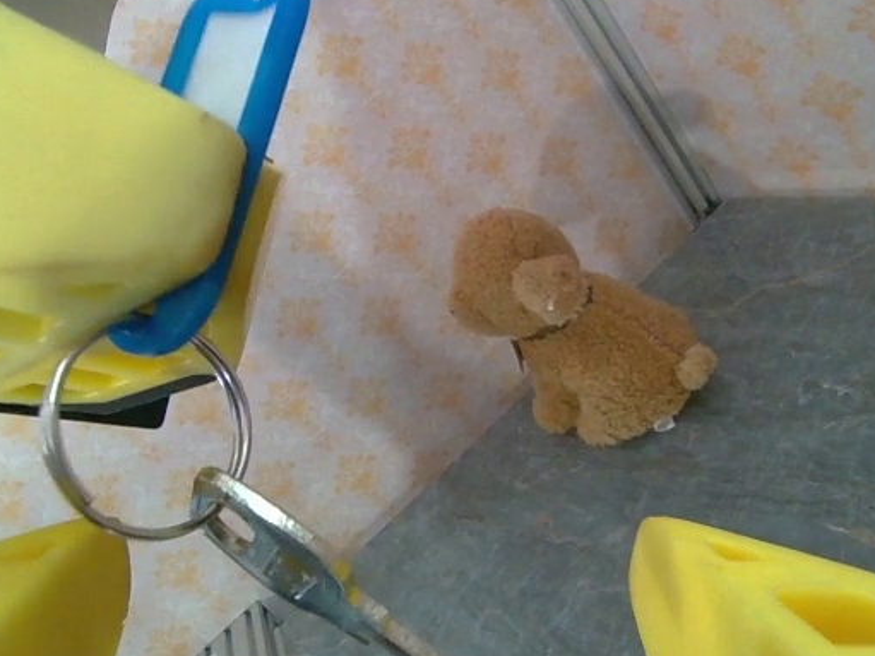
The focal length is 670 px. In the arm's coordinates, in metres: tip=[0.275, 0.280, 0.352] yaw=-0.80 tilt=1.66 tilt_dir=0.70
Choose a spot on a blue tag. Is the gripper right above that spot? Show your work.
Blue tag: pixel (230, 72)
Going straight down, the gripper lands at: (381, 549)
Error right in the image ~ 0.025 m, ignoring height (the point only appears left of the landing spot because of the viewpoint)
Error up in the image ~ 0.000 m
Image right, in the arm's axes = (cos(yaw), sin(yaw)) = (cos(-0.80), sin(-0.80)) = (0.697, -0.717)
Image up, in the arm's axes = (-sin(yaw), cos(yaw)) = (0.717, 0.697)
Move = error right * image right + error up * image up = 0.025 * (0.697, -0.717) + 0.000 * (0.717, 0.697) = (0.017, -0.018) m
New position = tip + move = (0.275, 0.280) + (0.017, -0.018) = (0.292, 0.262) m
Distance to move = sqrt(0.017**2 + (-0.018)**2) = 0.025 m
Lined up (within 0.02 m)? 0.025 >= 0.02, so no
